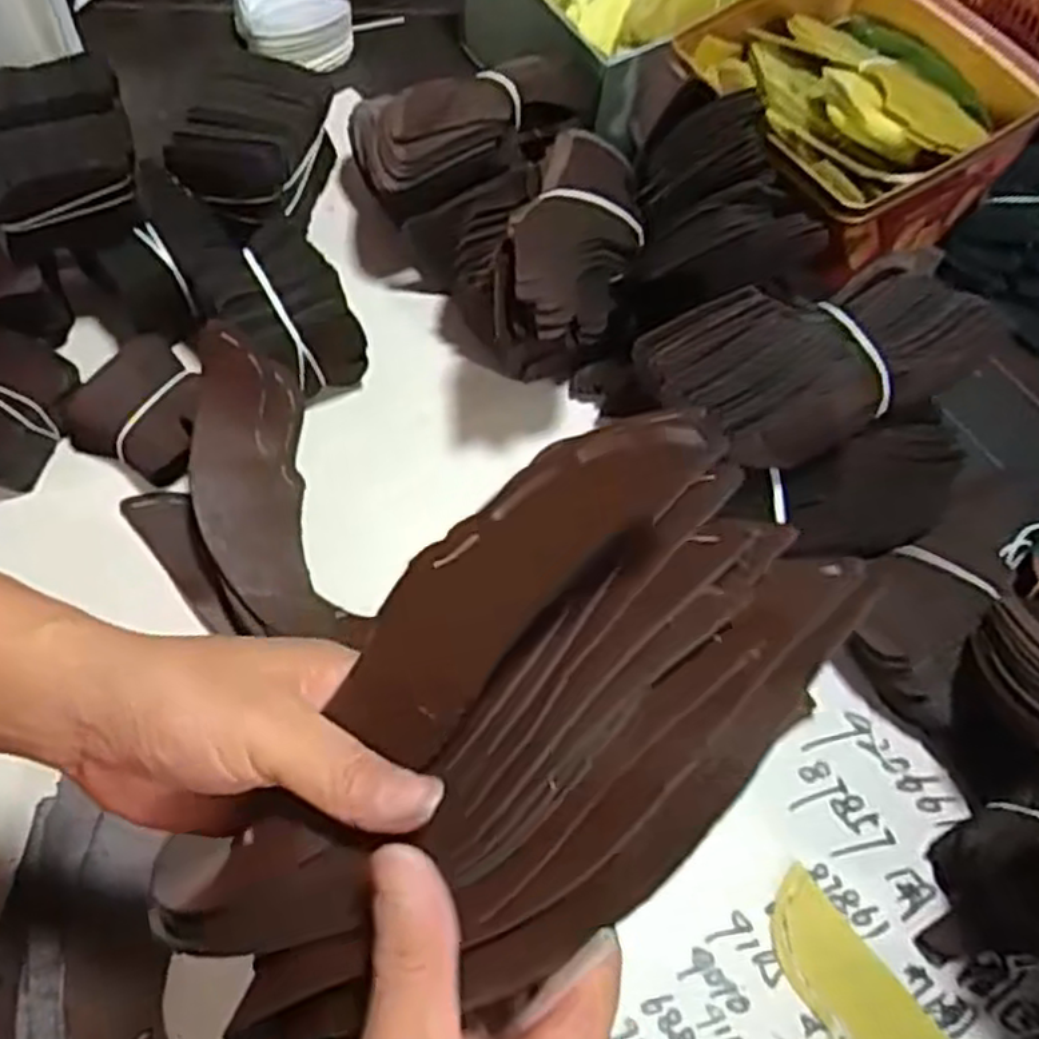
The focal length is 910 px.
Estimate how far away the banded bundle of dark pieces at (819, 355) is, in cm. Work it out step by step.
Opposite edges: (660, 409), (935, 274)
Actual span ≈ 17.8 cm
Span in the image = √((935 - 660)² + (409 - 274)²) = 306 px
Depth = focal length × actual span / span in the image = 910 × 17.8 / 306 = 52.9 cm
